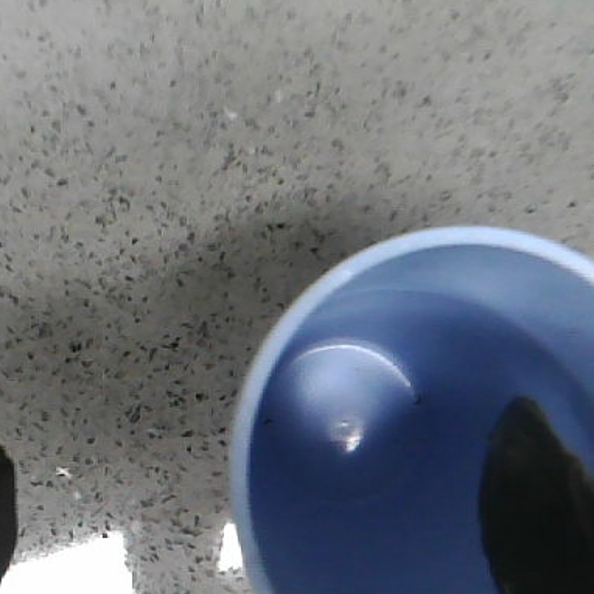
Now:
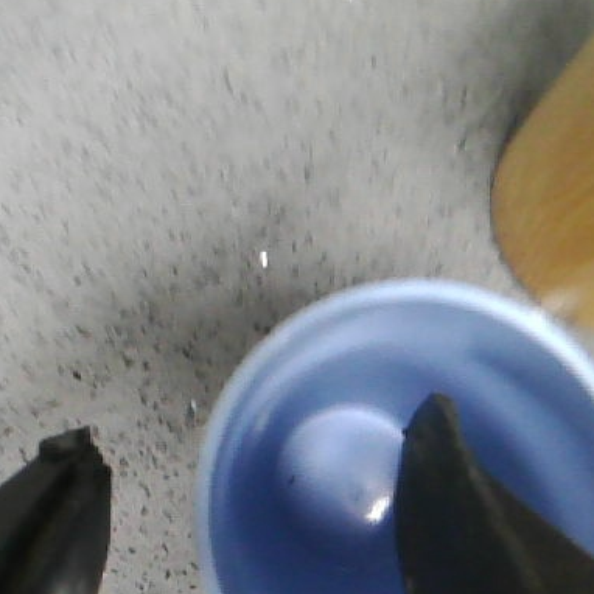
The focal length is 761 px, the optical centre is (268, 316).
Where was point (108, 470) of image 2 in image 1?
on the gripper
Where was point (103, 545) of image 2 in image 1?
on the gripper
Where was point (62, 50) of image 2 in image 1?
out of view
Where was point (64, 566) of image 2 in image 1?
on the gripper
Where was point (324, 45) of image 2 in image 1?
out of view
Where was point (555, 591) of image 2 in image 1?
on the gripper
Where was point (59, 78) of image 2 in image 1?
out of view
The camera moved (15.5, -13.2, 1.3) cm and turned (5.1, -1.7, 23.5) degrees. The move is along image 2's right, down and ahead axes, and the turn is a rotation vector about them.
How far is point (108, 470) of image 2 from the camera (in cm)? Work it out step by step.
Same point in image 1: it moves with the camera, so can't triangulate
Depth ≈ 11.7 cm
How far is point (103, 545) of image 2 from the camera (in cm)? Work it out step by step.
Same point in image 1: it moves with the camera, so can't triangulate
Depth ≈ 11.5 cm
